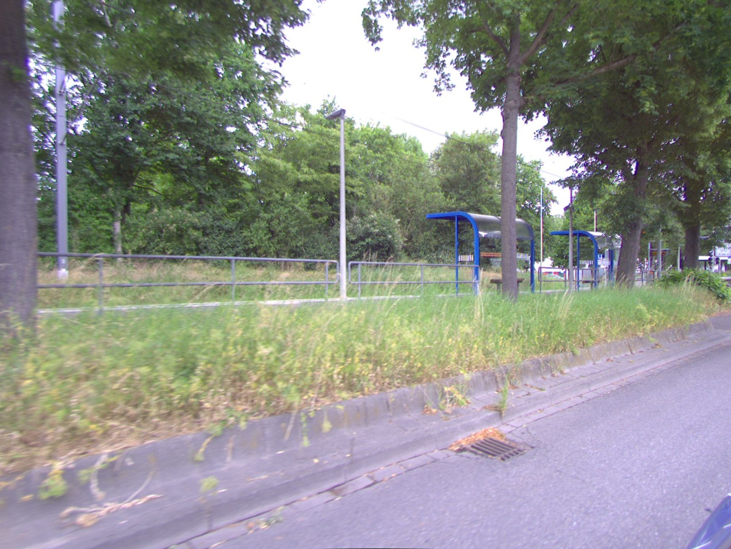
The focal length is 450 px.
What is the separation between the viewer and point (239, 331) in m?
4.22

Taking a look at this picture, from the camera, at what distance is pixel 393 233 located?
26318mm

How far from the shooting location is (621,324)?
810 cm

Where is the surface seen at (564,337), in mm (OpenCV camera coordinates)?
(2885, 879, 6493)

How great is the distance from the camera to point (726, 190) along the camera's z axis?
15.7 m

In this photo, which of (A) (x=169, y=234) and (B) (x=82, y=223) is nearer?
(B) (x=82, y=223)

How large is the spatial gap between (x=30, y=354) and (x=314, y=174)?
18749 millimetres

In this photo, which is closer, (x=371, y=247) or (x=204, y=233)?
(x=204, y=233)

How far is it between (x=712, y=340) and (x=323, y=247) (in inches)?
719

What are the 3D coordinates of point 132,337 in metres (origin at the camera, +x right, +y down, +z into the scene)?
(-2.02, 0.53, 4.02)

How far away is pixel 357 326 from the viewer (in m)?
4.60

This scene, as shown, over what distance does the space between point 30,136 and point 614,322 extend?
28.0 ft

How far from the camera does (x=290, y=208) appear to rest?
74.1 feet

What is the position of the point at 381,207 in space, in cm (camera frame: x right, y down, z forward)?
(105, -423, 2999)

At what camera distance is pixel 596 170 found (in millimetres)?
12277

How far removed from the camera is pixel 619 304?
8629mm

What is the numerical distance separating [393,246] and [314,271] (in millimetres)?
5523

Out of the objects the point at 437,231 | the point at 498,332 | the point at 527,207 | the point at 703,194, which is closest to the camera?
the point at 498,332

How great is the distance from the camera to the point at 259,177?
863 inches

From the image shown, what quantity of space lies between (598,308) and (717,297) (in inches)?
507

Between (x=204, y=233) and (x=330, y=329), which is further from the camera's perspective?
(x=204, y=233)

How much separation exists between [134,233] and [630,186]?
19009mm

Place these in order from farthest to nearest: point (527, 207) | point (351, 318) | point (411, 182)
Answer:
point (527, 207) → point (411, 182) → point (351, 318)
